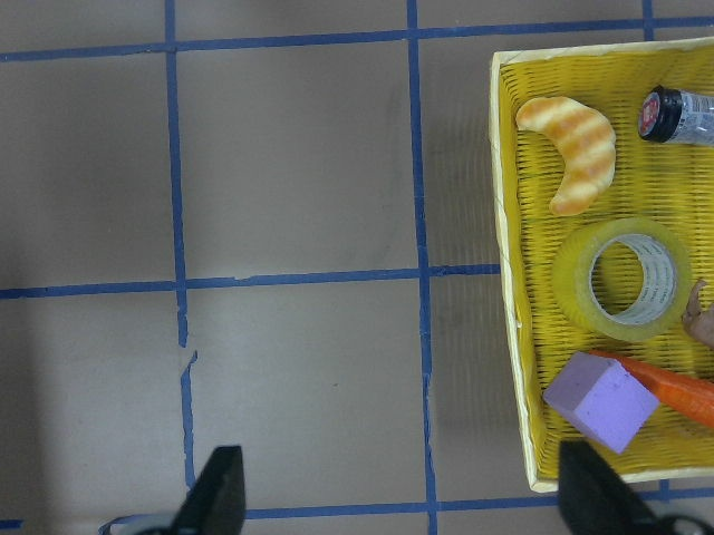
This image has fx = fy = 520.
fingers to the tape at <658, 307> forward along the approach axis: 31.5 cm
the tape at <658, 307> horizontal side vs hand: Right
